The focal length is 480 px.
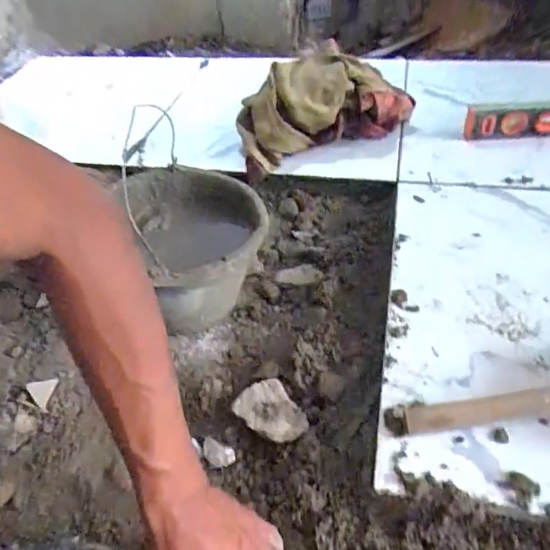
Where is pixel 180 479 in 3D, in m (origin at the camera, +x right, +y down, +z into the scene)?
(-0.069, 0.149, 0.357)

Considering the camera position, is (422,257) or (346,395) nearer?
(346,395)

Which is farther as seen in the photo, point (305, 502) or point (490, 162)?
point (490, 162)

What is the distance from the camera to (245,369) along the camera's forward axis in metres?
0.632

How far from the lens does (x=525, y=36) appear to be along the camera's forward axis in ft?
4.540

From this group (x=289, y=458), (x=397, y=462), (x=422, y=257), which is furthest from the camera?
(x=422, y=257)

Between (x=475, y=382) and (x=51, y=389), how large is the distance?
0.521m

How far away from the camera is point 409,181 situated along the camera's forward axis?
2.595 ft

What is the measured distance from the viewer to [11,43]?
1.365 metres

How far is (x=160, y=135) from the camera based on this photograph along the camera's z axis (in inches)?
36.69

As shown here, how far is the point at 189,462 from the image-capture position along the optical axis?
0.365 meters

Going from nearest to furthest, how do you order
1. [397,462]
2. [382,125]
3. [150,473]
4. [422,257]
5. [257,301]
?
[150,473], [397,462], [422,257], [257,301], [382,125]

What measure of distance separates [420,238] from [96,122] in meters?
0.976

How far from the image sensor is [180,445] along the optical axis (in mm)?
357

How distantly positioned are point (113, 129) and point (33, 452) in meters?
0.904

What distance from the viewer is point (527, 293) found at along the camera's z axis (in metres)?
0.600

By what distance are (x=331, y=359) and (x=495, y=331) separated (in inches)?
7.86

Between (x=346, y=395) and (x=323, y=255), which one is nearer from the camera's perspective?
(x=346, y=395)

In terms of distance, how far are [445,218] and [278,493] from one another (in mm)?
450

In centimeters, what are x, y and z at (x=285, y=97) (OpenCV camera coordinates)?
(1.8, -31.0, 83.0)

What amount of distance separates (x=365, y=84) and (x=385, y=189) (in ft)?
0.628

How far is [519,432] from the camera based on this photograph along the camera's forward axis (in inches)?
18.75

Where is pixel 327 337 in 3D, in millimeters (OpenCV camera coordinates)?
(68, 81, 621)
